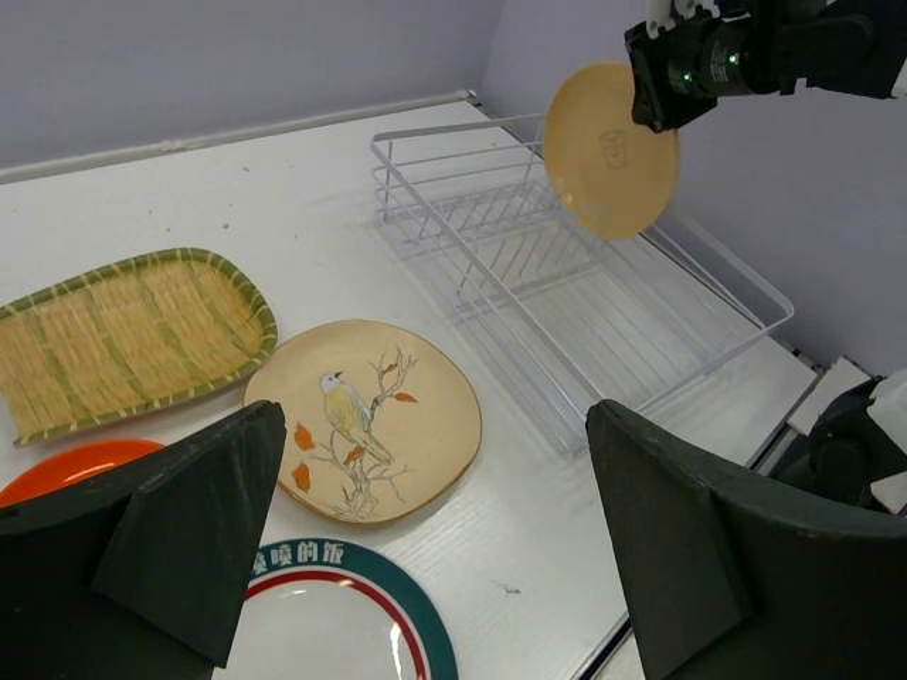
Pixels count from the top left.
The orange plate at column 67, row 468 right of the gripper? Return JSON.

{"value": false}

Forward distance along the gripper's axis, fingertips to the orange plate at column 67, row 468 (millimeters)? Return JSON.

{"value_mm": 100}

